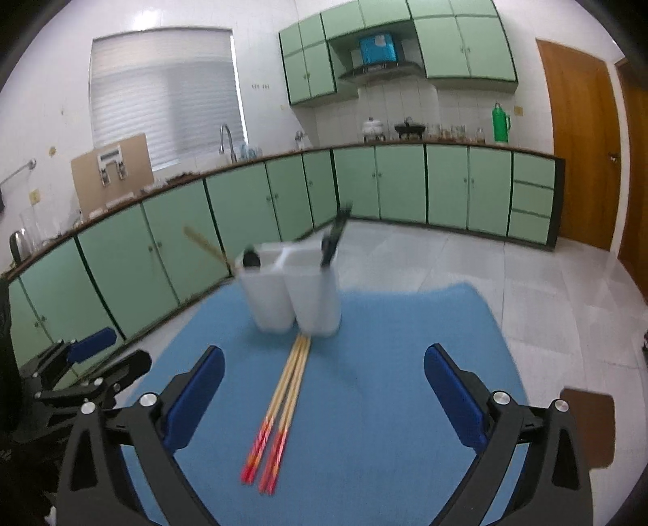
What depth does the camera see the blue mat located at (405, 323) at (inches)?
Maybe 14.5 in.
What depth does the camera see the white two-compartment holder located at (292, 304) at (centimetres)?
It's roughly 37.3 cm from the lens.
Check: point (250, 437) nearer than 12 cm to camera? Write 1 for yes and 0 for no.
0
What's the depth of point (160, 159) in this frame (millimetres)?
The depth is 1473 mm.
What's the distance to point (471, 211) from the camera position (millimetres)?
Maybe 1717 mm.
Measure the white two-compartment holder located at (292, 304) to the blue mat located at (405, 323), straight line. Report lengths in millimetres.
They're about 177 mm apart.
